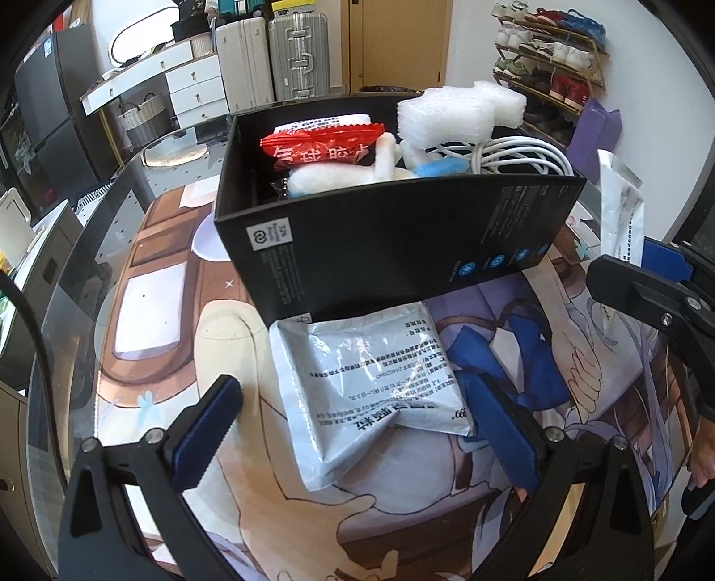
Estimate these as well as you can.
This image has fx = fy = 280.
Estimate depth: the point at (507, 154). Use cm. A rough figure will do. Leave out the unit. 13
Where in the image do you see a black box, and how far from the camera (in cm)? Answer missing if you can't see it. (394, 233), 10 cm
Estimate the real-world distance between the point at (288, 155) and the silver sachet at (371, 385). Use cm. A rough figure will do. Leave out the unit. Answer missing if you can't see it. 12
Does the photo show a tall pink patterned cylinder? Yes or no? No.
